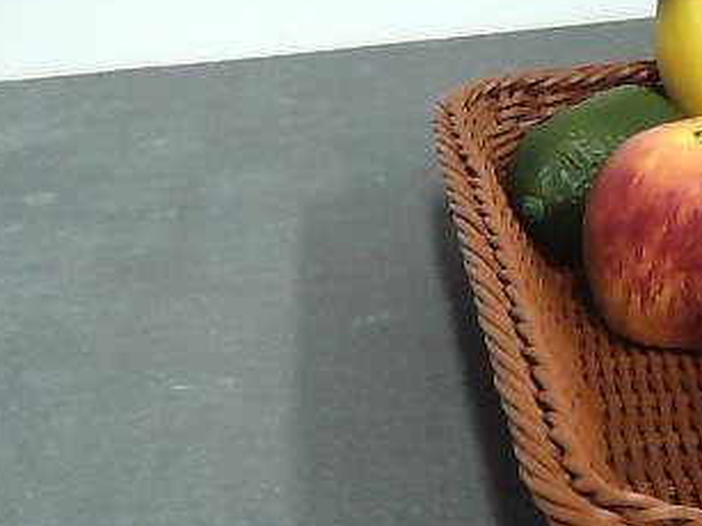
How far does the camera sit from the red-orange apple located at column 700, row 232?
I'd say 32.0 cm.
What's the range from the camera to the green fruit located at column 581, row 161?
I'd say 38.4 cm.
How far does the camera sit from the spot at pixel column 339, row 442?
33.8 cm or so.
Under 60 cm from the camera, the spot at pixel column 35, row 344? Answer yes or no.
yes
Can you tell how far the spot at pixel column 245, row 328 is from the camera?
40.7 cm from the camera.
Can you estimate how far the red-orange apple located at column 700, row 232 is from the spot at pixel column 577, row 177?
Approximately 6.9 cm.
